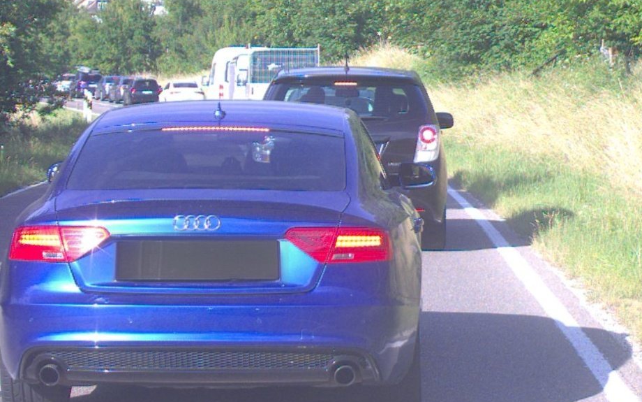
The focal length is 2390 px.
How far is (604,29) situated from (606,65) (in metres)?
4.15

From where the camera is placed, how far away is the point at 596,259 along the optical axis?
18.7 meters

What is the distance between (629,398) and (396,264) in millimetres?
2260

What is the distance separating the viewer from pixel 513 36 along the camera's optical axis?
73.0 meters

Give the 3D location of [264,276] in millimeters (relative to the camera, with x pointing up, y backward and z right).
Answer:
(-301, -9628, -227)

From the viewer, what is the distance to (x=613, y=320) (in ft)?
49.6

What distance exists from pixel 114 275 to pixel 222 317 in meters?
0.54

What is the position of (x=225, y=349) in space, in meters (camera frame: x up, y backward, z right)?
(-0.58, -9.46, -0.38)

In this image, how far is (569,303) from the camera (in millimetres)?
16141

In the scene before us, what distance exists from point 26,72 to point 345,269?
3822 centimetres

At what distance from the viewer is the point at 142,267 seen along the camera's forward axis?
9.28 m

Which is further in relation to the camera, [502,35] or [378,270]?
[502,35]

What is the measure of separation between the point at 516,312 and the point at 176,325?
6.38 m

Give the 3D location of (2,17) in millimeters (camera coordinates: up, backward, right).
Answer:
(3640, -48103, -6387)

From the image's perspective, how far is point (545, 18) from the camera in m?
60.4

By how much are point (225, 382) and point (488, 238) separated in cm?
1334

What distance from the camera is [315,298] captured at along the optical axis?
9518 mm

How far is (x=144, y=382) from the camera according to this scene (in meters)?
9.58

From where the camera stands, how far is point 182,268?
383 inches
